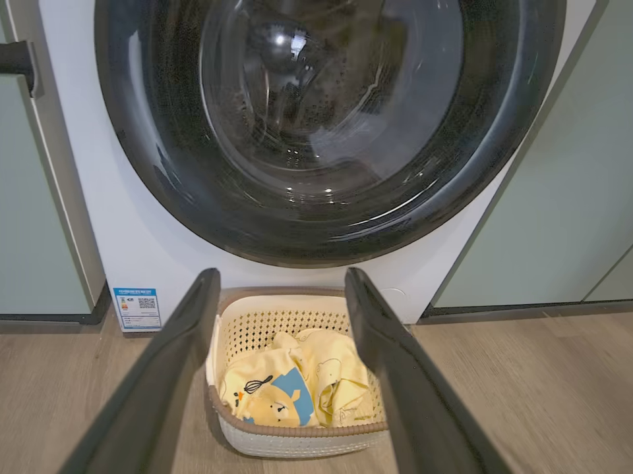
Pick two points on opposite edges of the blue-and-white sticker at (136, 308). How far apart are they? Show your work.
True size ≈ 7.1 cm
Edges: (117, 308), (158, 308)
Apparent size = 158 − 117 = 41 px
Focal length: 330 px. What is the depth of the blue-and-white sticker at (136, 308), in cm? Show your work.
Distance from the camera = focal length × true size ÷ apparent size = 330 × 7.1 ÷ 41 = 57.1 cm
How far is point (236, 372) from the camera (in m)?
0.501
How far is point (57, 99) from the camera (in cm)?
36.6
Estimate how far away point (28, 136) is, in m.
0.366
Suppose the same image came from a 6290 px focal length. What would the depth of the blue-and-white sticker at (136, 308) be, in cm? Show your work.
Distance from the camera = focal length × true size ÷ apparent size = 6290 × 7.1 ÷ 41 = 1089.2 cm
